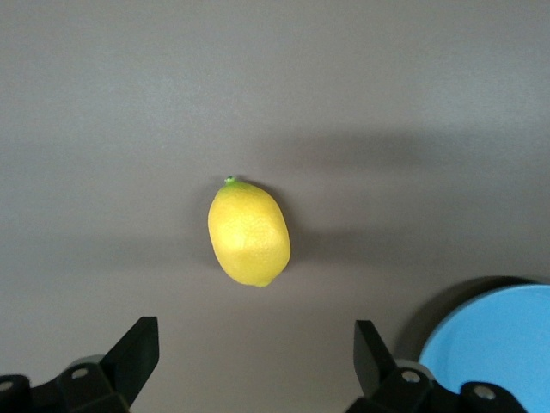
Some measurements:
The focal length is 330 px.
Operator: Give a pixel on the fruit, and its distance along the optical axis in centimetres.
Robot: (248, 231), 25 cm
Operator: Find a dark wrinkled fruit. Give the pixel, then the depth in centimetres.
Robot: no dark wrinkled fruit in this image
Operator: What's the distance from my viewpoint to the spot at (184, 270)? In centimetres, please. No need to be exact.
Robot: approx. 32 cm
